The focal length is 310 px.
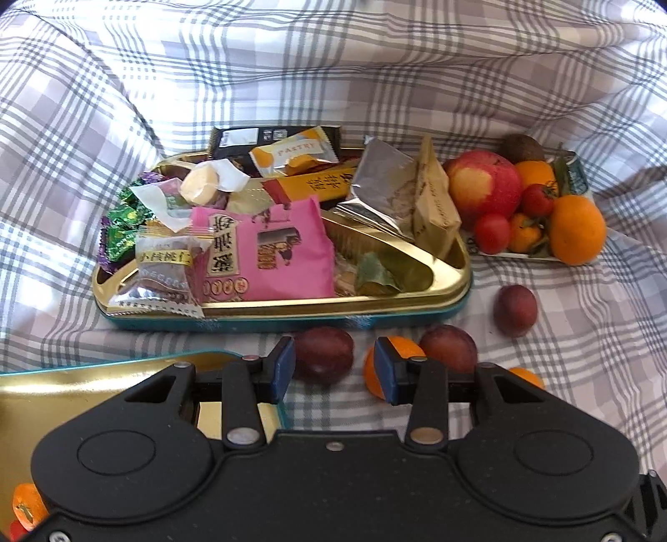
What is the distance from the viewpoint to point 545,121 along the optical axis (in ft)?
0.910

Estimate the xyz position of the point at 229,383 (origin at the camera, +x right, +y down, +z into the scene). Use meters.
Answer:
(-0.032, 0.032, 0.083)

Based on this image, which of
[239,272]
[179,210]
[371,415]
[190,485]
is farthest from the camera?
[179,210]

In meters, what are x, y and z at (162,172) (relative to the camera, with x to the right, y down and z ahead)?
(-0.184, -0.104, 0.279)

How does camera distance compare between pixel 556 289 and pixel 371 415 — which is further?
pixel 556 289

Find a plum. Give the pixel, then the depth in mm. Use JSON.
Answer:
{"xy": [325, 355], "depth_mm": 175}

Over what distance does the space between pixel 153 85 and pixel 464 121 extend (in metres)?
0.354

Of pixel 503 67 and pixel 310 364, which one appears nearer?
pixel 310 364

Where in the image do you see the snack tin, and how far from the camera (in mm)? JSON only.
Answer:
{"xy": [292, 309], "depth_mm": 189}

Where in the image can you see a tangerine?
[372, 372]

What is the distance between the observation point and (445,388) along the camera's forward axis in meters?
0.080

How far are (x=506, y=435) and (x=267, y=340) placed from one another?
0.167 m

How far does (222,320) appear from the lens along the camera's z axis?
18.7cm

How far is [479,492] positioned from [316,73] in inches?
13.25

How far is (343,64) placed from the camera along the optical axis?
0.228 meters

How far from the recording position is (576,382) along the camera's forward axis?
18.3cm

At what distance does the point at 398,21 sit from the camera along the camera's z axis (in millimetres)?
201

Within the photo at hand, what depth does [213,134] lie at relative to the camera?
295 millimetres

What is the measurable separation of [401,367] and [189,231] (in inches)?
6.89

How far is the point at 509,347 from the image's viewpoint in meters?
0.206
